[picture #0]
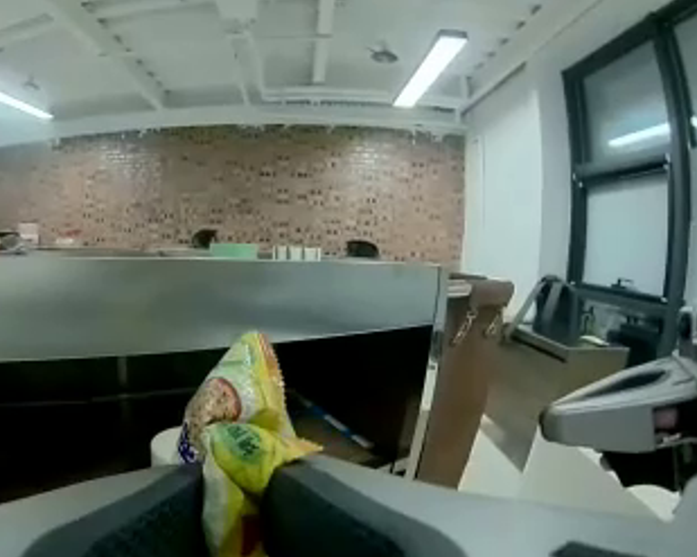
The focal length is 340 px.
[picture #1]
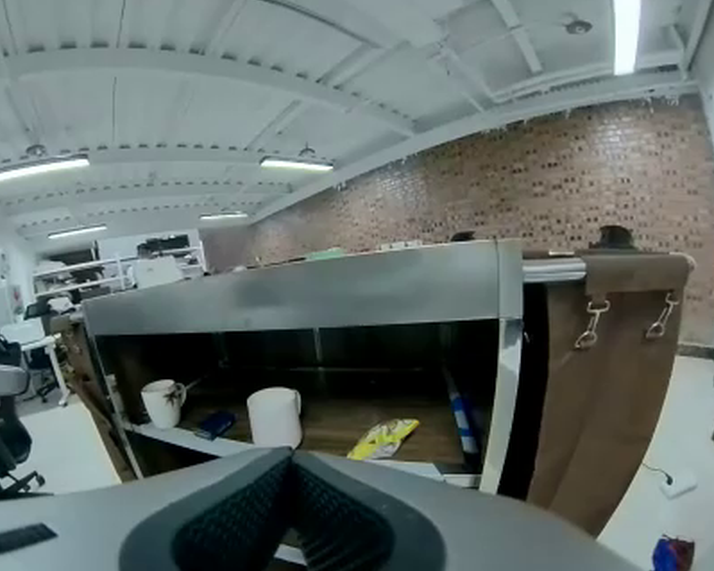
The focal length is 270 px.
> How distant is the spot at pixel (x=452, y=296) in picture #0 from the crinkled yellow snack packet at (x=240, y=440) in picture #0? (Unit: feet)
Roughly 1.6ft.
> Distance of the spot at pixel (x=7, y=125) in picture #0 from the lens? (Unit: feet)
Roughly 8.7ft.
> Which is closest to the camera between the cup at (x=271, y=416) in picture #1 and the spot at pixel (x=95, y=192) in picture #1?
The cup at (x=271, y=416) in picture #1.
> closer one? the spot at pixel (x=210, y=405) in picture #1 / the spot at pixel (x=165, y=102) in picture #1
The spot at pixel (x=210, y=405) in picture #1.
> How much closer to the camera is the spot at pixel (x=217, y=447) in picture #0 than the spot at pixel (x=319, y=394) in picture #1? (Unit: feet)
1.7ft.
